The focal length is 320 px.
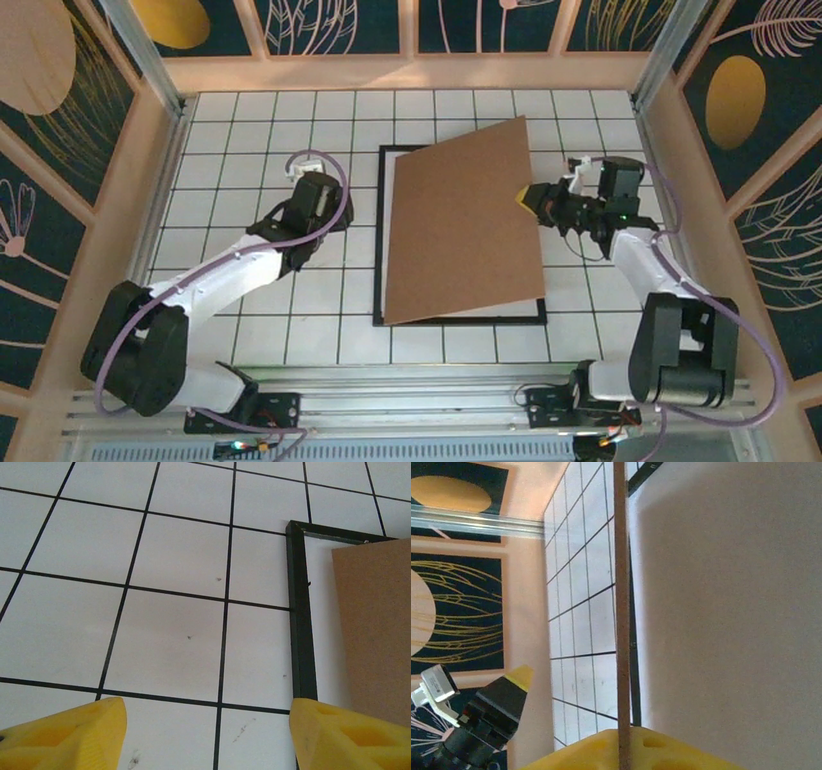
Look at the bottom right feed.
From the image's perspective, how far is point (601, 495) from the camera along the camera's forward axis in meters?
0.508

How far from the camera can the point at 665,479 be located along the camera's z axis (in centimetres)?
35.0

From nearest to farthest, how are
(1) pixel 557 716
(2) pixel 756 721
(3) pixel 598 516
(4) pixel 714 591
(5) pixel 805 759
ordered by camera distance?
(5) pixel 805 759
(2) pixel 756 721
(4) pixel 714 591
(3) pixel 598 516
(1) pixel 557 716

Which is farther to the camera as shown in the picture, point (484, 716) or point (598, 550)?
point (598, 550)

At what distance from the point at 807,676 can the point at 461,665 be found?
0.797 meters

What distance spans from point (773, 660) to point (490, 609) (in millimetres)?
774

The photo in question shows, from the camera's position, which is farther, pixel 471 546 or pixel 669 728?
pixel 471 546

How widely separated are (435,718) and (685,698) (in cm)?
69.1

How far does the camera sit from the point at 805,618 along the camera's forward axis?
0.673ft

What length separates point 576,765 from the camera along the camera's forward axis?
6.9cm

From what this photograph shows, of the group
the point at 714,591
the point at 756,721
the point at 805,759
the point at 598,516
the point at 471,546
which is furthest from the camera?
the point at 471,546

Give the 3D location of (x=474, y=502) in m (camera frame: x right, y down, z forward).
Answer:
(-0.354, -0.283, 0.793)

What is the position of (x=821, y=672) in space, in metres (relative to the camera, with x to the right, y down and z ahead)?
(0.129, 0.035, 0.195)

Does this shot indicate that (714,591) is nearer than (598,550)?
Yes

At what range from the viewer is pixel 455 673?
790 millimetres

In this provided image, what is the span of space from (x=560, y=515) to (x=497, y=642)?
375mm

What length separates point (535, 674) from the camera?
0.865 metres

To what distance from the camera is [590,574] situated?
0.555m

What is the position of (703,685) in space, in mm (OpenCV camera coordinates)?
(82, 66, 292)

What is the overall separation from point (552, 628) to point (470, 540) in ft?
1.108

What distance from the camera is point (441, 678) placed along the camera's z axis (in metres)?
0.376

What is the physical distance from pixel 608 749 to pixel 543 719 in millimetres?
831

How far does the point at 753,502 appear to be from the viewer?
0.797 ft
